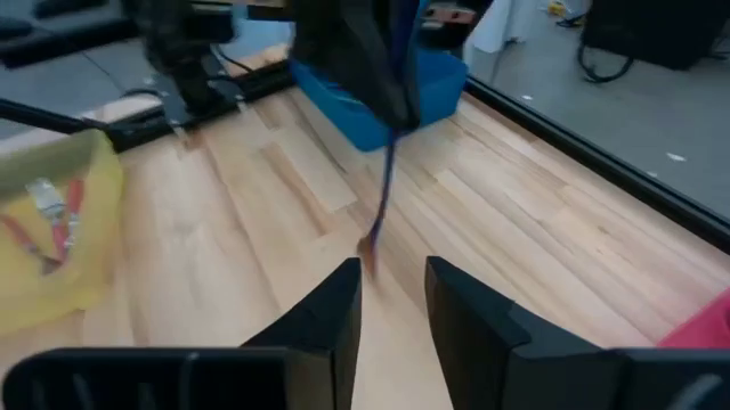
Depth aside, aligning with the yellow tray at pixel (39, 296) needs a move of 12.7 inches to the left and 5.9 inches down.
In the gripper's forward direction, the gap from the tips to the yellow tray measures 8.1 inches.
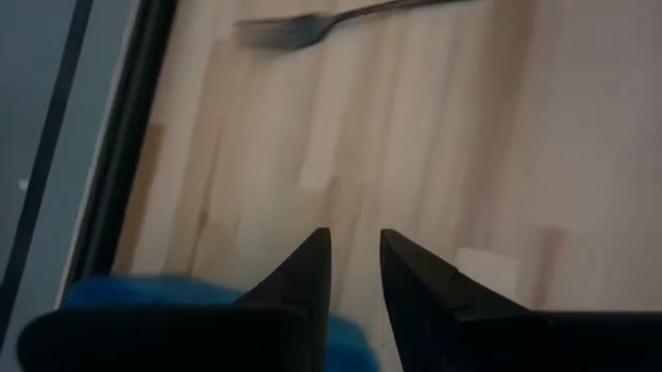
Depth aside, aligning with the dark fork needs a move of 1.7 inches to the left and 3.2 inches up.
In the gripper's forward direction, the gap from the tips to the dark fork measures 7.3 inches.
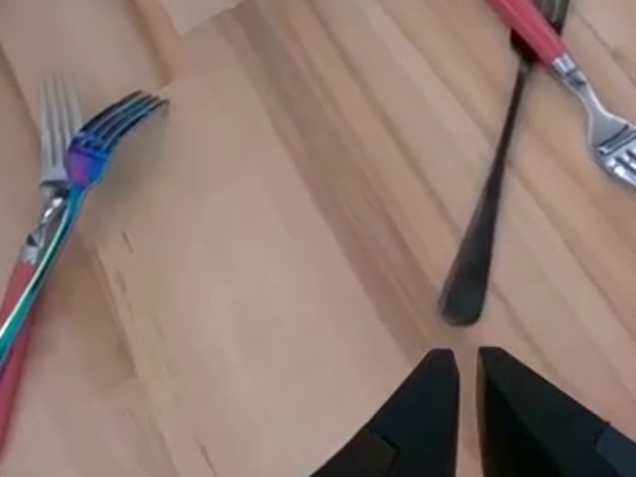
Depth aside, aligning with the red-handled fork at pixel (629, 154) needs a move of 3.6 inches to the right and 0.1 inches up.
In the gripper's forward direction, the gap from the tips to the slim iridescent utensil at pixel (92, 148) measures 8.0 inches.
